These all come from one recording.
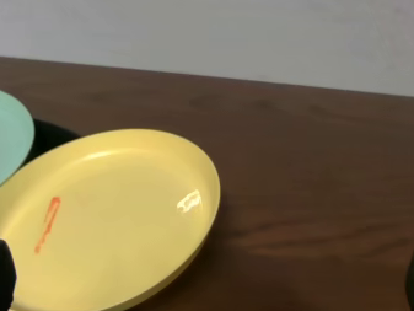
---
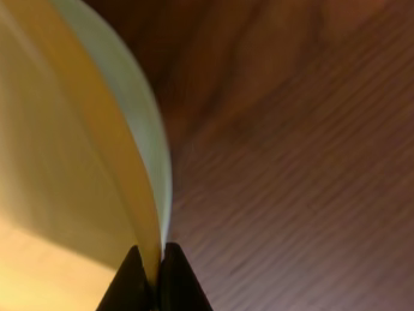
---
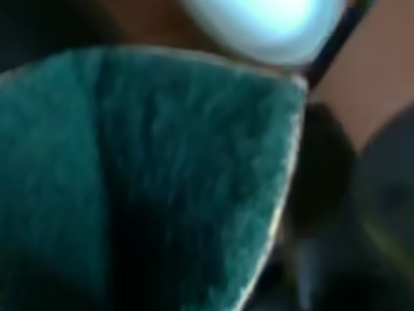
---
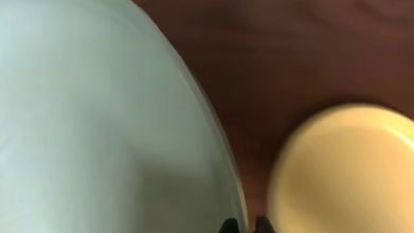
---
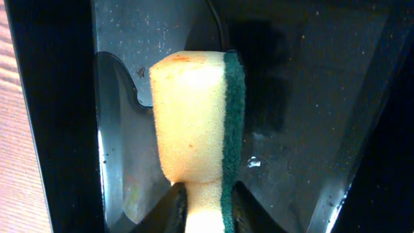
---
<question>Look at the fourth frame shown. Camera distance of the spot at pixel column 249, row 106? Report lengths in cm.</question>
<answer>34.1 cm.</answer>
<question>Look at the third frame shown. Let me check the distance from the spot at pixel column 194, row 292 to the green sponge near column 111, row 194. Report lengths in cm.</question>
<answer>1.7 cm.</answer>
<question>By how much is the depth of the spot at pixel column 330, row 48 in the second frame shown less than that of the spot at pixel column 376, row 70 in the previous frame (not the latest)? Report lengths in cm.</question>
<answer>20.8 cm.</answer>
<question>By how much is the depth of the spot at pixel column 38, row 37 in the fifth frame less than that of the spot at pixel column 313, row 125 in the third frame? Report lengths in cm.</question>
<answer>13.9 cm.</answer>
